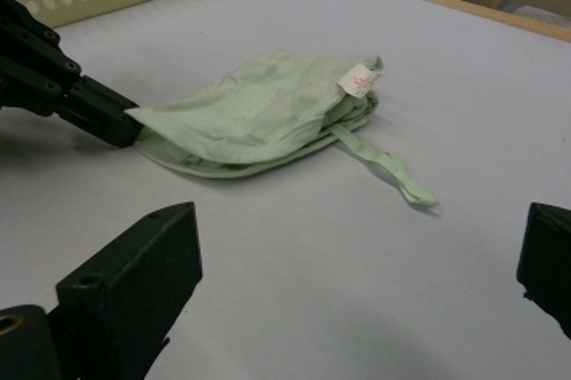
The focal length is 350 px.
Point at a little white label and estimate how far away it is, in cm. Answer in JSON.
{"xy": [360, 82], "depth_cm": 22.3}
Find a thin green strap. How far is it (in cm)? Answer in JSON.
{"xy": [384, 165], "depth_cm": 20.9}
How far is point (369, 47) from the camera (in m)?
0.315
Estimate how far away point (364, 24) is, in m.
0.350
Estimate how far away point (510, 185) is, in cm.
19.8
